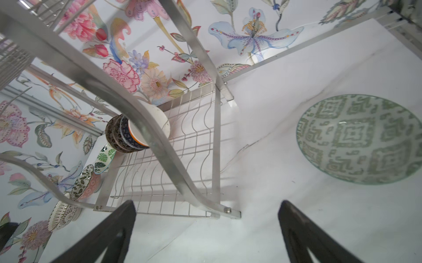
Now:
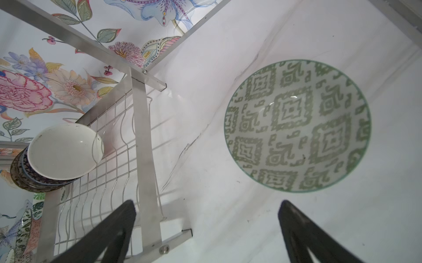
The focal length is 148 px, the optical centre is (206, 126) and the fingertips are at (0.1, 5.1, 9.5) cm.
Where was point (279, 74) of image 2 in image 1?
[348, 103]
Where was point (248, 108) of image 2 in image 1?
[314, 124]
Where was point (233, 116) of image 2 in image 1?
[304, 126]
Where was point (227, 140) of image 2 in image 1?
[298, 140]
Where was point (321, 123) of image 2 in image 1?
[381, 147]
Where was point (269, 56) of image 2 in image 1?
[335, 92]
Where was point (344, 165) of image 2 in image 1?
[403, 172]
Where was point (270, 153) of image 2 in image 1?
[329, 162]
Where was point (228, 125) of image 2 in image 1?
[300, 130]
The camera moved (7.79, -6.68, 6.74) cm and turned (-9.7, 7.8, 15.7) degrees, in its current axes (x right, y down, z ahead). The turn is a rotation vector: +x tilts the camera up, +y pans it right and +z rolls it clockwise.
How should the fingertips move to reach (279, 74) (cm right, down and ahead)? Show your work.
Match in image 1: (348, 103)
Lens distortion: small
With the camera's turn undone = (348, 103) rotated by (9.7, -7.8, -15.7) degrees = (307, 47)
Disparity in x = 307 - 279 = 28 px
Pixels from centre = 307 - 206 = 101 px
Depth = (focal length * move right - pixels from centre * move ahead) / disparity = (148 * 7.79 - 101 * 6.74) / 28 = (1152.92 - 680.74) / 28 = 472.18 / 28 = 16.9 cm
Right of the camera ~ 8.3 cm
Down from the camera ~ -5.5 cm
Offset = (right, down, depth) - fingertips = (8.3, -5.5, 16.9) - (0.1, 5.1, 9.5) = (8.2, -10.6, 7.4) cm
Between the fingers? no
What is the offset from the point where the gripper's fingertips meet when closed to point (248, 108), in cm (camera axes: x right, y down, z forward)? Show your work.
Match in image 1: (314, 124)
Lens distortion: small
With the camera's turn undone = (314, 124) rotated by (9.7, -7.8, -15.7) degrees = (281, 75)
Disparity in x = 281 - 248 = 33 px
Pixels from centre = 281 - 206 = 75 px
Depth = (focal length * move right - pixels from centre * move ahead) / disparity = (148 * 7.79 - 75 * 6.74) / 33 = (1152.92 - 505.5) / 33 = 647.42 / 33 = 19.6 cm
Right of the camera ~ 5.6 cm
Down from the camera ~ -2.2 cm
Offset = (right, down, depth) - fingertips = (5.6, -2.2, 19.6) - (0.1, 5.1, 9.5) = (5.5, -7.3, 10.1) cm
Between the fingers? no
